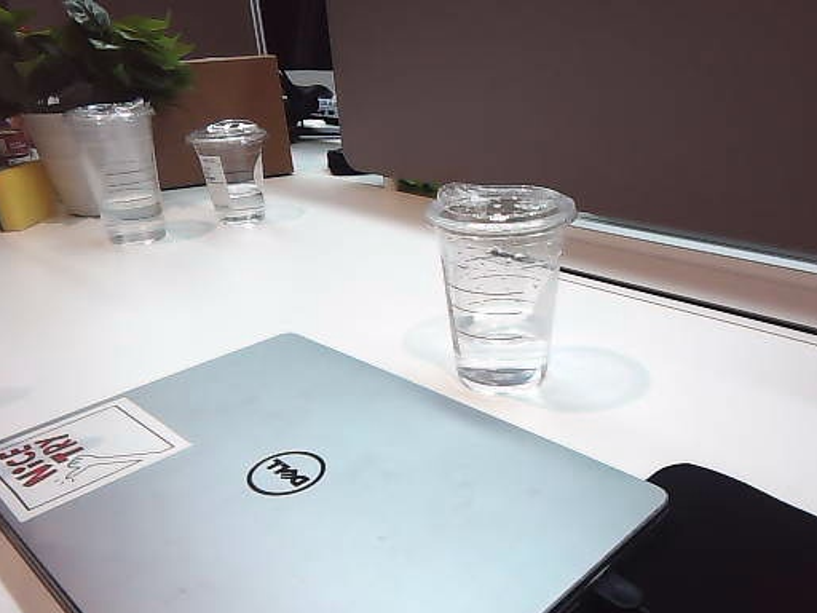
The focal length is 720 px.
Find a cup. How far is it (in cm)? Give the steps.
Position in the image: (498, 289)
Edges: (497, 390), (503, 186)
Apparent size = sqrt((503 - 497)**2 + (390 - 186)**2) = 204 px
Real size ~ 13.6 cm
Distance from the camera = focal length * real size / apparent size = 720 * 13.6 / 204 = 48.0 cm
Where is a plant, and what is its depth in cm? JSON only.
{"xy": [63, 64], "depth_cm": 90.3}
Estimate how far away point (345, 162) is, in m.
1.136
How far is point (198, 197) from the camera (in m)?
1.044
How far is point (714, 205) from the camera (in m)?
0.711
